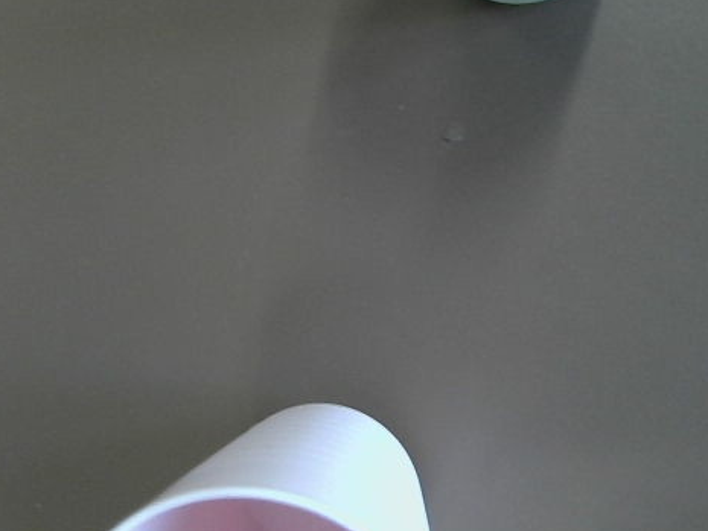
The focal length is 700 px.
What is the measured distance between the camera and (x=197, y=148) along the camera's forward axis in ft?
0.78

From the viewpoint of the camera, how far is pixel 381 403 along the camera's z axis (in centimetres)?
21.7

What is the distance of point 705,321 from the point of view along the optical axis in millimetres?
191

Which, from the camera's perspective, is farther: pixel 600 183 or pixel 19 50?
pixel 19 50

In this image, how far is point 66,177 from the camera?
9.98 inches

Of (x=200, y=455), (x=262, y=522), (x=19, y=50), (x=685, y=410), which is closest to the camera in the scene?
(x=685, y=410)

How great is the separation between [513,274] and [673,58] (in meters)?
0.08

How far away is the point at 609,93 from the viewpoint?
0.656 feet

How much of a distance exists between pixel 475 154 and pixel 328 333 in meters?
0.07

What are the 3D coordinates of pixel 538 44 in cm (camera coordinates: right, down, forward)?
(5.5, -6.6, 20.6)

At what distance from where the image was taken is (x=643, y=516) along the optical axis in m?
0.20

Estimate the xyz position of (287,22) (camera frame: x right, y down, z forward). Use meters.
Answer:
(-0.022, -0.081, 0.230)

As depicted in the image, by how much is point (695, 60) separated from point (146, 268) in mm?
184

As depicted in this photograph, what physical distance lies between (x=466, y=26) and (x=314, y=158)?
2.48 inches

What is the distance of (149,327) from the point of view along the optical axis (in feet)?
0.79

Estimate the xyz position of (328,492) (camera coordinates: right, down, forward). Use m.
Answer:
(-0.005, 0.047, 0.148)

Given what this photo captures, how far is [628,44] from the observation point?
19.9 cm

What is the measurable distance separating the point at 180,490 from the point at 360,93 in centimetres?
13.0

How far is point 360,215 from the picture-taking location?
22.1cm

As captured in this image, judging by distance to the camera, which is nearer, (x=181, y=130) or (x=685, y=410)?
(x=685, y=410)

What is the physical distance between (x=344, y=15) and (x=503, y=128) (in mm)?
64

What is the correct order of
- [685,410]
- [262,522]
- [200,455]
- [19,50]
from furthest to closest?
1. [19,50]
2. [200,455]
3. [262,522]
4. [685,410]
